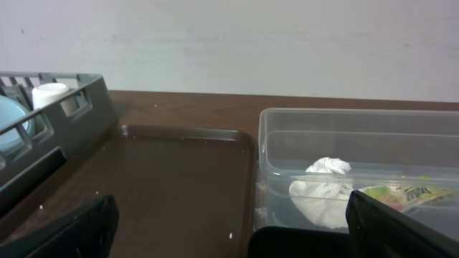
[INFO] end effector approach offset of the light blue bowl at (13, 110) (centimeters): 24.6
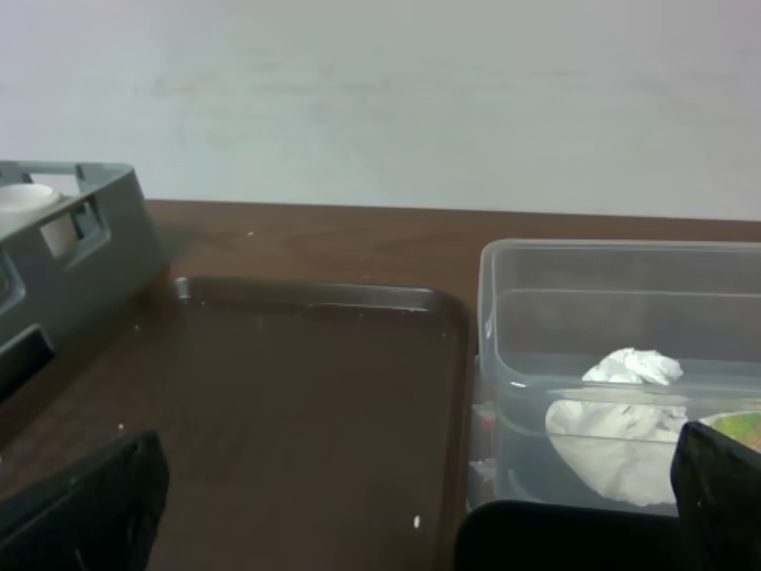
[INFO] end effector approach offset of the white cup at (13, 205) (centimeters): 30.5
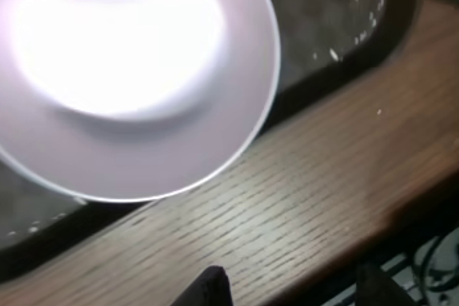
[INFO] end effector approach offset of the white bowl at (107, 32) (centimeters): 11.9
